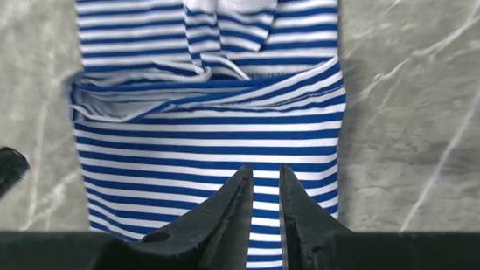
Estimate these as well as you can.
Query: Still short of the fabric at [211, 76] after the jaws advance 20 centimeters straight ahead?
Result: no
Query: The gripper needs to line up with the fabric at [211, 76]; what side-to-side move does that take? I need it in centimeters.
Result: 3.9 to the left
